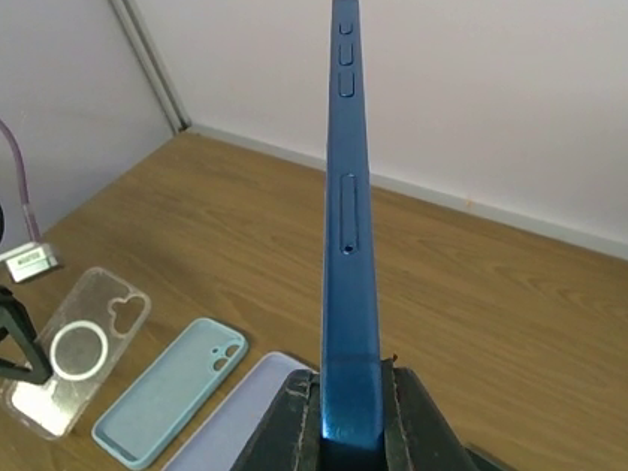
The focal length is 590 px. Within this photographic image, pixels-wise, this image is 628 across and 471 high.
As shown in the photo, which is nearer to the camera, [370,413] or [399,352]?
[370,413]

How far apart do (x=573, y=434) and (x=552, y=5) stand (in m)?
0.34

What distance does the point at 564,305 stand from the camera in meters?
0.52

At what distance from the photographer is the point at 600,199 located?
0.55 metres

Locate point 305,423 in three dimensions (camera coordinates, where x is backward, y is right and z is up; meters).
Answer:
(-0.074, -0.001, -0.023)

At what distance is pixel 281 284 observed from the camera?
0.64 m

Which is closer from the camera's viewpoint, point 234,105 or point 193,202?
point 193,202

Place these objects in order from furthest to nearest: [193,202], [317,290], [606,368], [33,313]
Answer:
[193,202] → [33,313] → [317,290] → [606,368]

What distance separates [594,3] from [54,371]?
56.6 cm

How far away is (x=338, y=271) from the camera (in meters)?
0.09

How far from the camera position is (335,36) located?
139mm

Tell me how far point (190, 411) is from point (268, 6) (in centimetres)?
44.9

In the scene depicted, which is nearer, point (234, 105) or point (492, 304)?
point (492, 304)

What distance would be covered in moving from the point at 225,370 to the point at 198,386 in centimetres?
2.9

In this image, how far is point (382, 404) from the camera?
7.6 cm

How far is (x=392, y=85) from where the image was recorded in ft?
2.06

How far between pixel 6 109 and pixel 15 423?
17.29 inches

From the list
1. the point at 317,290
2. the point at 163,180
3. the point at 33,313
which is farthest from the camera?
the point at 163,180

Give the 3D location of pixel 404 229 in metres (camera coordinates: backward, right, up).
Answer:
(-0.650, 0.101, 0.007)

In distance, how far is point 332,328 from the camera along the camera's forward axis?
0.08 metres

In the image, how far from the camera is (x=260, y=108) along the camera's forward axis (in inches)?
32.57

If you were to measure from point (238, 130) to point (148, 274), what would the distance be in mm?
297

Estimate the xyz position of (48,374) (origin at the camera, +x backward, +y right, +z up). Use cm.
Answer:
(-56.0, -24.4, -12.8)
